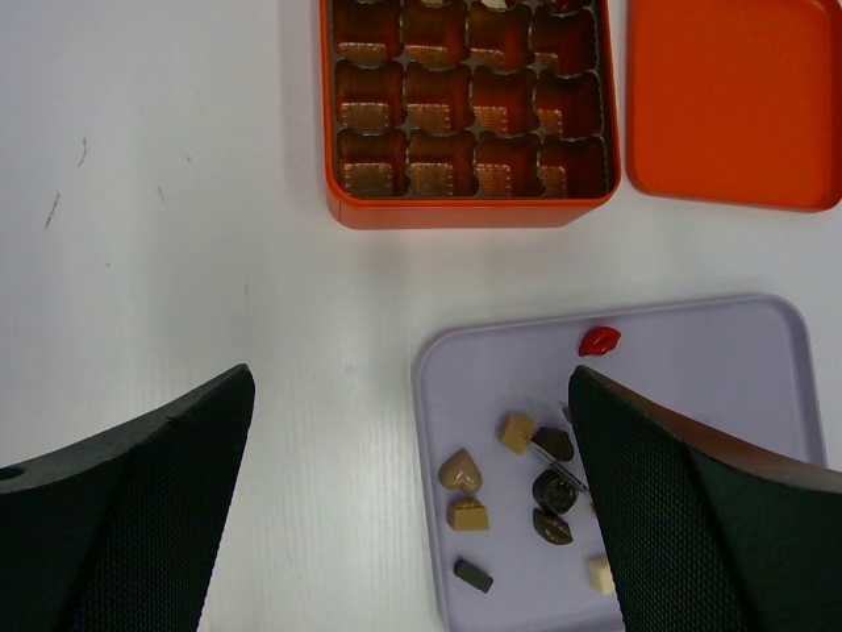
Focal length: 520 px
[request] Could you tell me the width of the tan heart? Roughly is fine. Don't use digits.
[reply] Three centimetres
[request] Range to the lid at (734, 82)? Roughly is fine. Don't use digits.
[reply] Forty-one centimetres
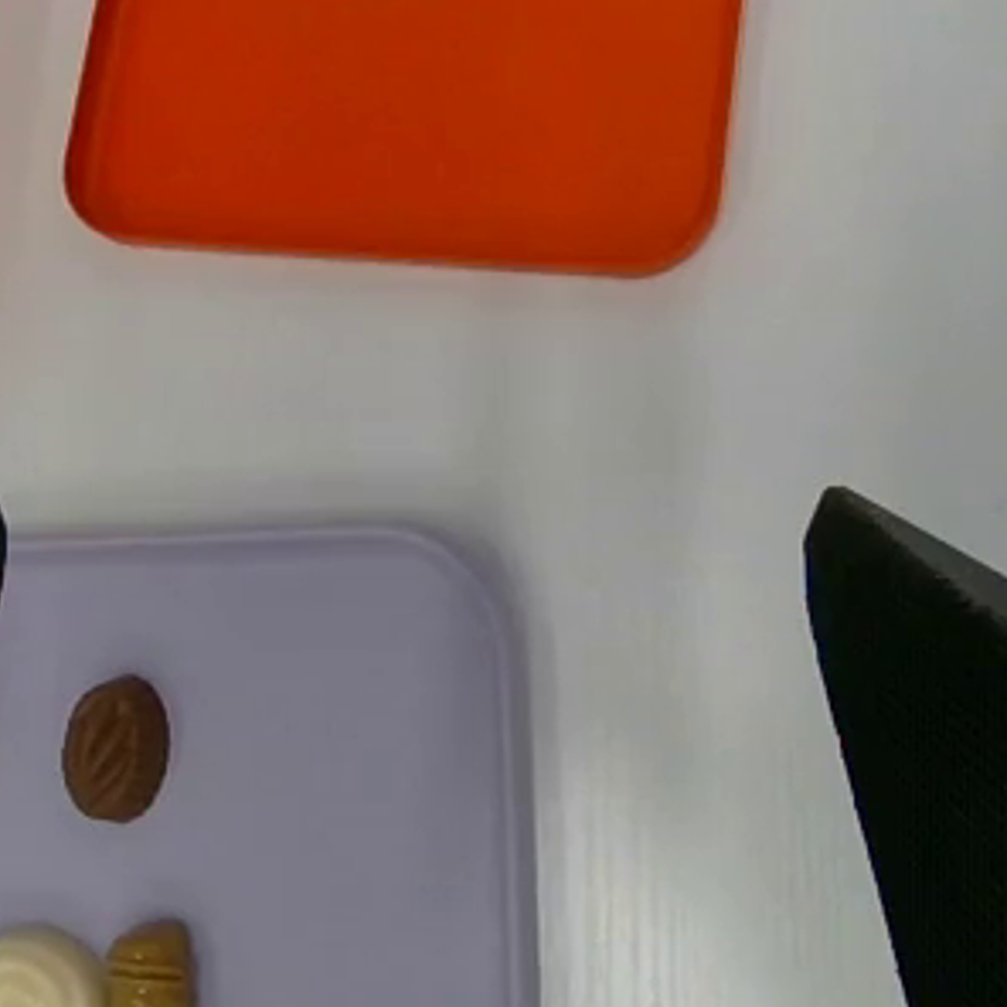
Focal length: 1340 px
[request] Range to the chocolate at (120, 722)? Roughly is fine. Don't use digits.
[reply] Thirty-four centimetres
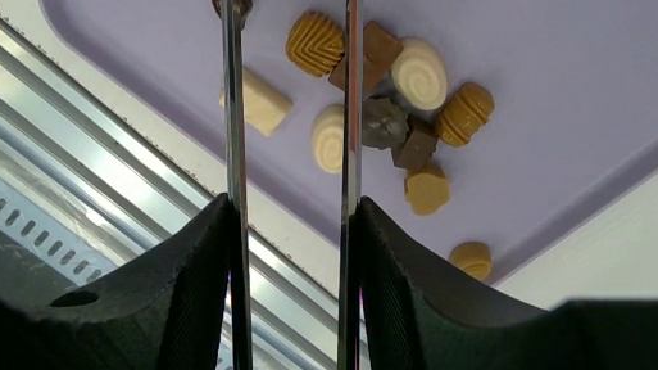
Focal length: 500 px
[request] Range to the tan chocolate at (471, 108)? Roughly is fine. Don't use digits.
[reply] Twenty-five centimetres
